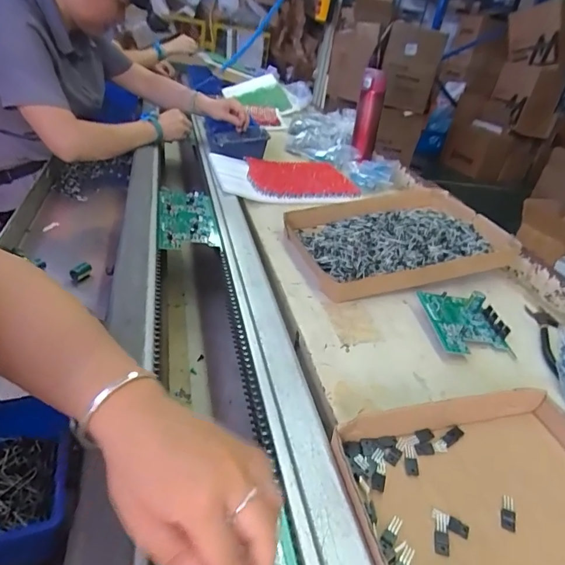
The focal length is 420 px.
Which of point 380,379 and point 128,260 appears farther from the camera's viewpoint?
point 128,260

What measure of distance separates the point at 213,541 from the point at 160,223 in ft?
1.833

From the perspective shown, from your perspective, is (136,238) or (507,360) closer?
(507,360)

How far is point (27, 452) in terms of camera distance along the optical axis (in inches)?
13.33

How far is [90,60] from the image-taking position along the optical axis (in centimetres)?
107.4

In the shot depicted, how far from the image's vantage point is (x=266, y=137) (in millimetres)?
1068

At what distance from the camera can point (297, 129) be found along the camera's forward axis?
1.443 m

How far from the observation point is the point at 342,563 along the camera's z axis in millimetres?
282

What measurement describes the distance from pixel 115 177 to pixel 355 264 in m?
0.674

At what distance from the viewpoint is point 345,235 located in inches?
27.64

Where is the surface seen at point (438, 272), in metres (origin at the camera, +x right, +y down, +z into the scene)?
(0.227, -0.015, 0.614)

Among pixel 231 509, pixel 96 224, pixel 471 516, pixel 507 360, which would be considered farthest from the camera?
pixel 96 224

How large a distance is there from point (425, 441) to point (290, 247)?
1.335 ft

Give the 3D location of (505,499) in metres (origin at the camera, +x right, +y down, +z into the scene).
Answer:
(0.183, 0.178, 0.345)

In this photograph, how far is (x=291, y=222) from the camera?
2.489 feet

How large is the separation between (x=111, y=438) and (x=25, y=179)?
101.9cm

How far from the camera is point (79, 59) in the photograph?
1.051 m

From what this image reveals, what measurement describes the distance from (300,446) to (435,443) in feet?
0.414

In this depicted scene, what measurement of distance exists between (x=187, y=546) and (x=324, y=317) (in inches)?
14.42

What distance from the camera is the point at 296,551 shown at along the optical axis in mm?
296

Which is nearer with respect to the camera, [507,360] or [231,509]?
[231,509]

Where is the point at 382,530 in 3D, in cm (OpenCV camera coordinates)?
(7.6, 18.9, 32.0)

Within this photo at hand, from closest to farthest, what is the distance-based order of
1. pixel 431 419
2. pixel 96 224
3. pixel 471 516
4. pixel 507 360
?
pixel 471 516
pixel 431 419
pixel 507 360
pixel 96 224
